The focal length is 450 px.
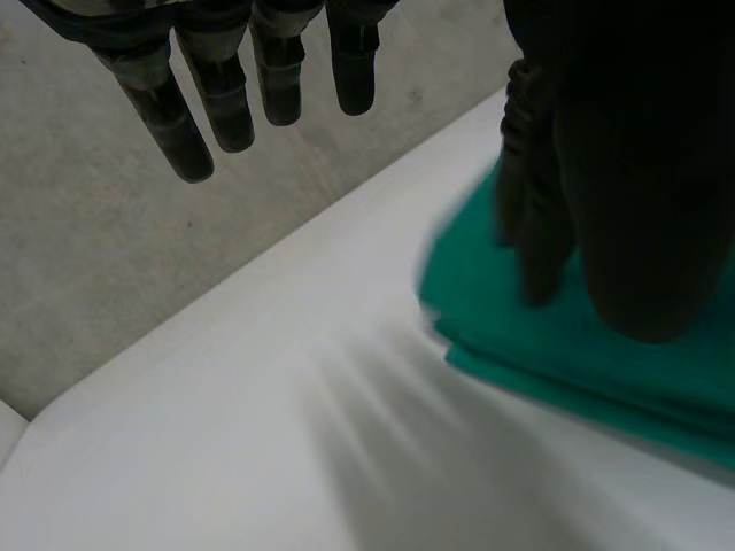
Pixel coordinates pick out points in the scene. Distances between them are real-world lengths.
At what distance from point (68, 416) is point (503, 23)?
904 millimetres

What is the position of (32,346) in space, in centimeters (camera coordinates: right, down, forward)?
(-48.1, 9.6, 63.9)

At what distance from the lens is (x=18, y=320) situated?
62.5 centimetres

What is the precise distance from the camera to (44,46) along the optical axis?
0.558 metres

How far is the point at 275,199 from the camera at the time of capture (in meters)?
0.709

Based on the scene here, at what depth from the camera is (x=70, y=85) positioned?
57.8cm

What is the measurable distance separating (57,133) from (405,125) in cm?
50.5

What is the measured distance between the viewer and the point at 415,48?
73.0 cm

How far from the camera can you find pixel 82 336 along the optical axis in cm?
65.9

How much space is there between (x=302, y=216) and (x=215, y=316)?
22.0 cm

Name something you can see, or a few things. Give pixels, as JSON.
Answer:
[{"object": "towel", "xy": [517, 343]}]

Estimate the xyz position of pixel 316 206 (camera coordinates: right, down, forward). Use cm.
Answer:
(-8.5, -11.9, 73.5)

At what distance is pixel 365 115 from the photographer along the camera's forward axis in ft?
2.387

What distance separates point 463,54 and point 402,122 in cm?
15.9

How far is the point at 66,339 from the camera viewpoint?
0.652 metres
